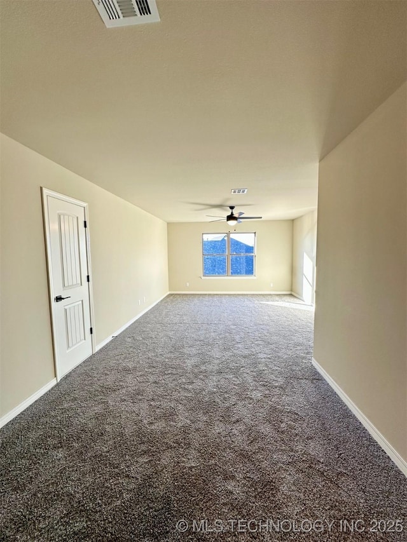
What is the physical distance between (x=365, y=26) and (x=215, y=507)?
2.67 metres

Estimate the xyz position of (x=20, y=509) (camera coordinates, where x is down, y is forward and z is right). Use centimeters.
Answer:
(139, 139, -106)

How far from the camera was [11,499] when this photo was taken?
4.76 ft

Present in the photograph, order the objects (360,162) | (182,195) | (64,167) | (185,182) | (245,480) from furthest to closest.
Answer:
(182,195) → (185,182) → (64,167) → (360,162) → (245,480)

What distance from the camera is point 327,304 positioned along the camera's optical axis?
8.95ft

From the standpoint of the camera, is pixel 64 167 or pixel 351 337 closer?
pixel 351 337

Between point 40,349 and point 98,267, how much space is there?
1.55 meters

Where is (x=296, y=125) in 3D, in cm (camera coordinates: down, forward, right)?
(-126, 208, 81)

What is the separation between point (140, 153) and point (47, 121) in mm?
874

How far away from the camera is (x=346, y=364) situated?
2324 mm

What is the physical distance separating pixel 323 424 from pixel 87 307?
3.17 metres

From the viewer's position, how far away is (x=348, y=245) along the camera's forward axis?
2303 mm

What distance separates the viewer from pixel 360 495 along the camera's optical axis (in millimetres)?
1444

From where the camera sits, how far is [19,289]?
2.32 m

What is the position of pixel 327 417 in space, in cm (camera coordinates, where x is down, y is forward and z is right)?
(130, 213, 110)

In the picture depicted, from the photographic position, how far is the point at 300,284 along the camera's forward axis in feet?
23.9

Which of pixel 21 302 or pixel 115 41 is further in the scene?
pixel 21 302

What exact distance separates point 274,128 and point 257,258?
6283mm

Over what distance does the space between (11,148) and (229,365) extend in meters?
3.31

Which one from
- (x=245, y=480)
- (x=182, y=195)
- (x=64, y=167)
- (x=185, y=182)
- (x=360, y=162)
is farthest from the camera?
(x=182, y=195)

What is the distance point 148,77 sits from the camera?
1492 mm

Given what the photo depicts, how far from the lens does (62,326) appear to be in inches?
115

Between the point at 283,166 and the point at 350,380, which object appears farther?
the point at 283,166
